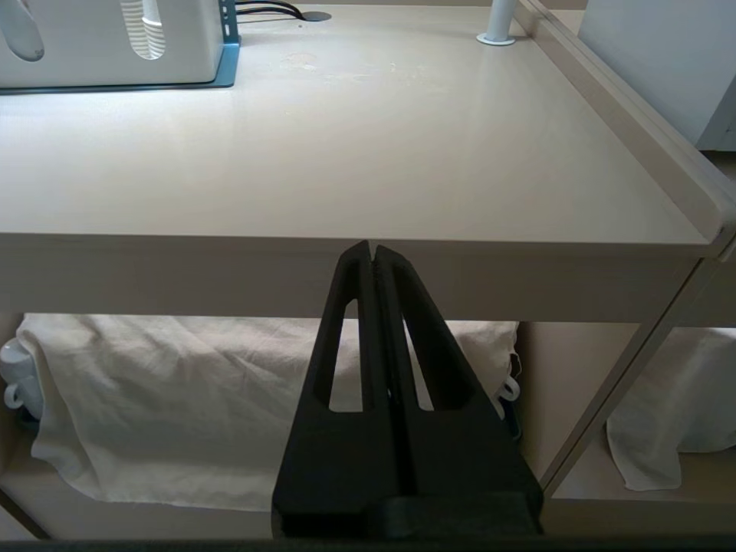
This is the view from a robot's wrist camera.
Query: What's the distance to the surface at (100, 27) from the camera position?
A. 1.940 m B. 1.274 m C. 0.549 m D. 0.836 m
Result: C
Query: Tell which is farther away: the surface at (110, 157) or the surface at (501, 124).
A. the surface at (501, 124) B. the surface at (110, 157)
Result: A
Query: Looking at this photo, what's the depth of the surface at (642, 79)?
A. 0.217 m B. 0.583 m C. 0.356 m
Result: B
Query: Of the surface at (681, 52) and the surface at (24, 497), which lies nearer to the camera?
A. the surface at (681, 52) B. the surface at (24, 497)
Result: A
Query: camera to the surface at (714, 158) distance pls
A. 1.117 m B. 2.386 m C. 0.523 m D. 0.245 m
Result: C
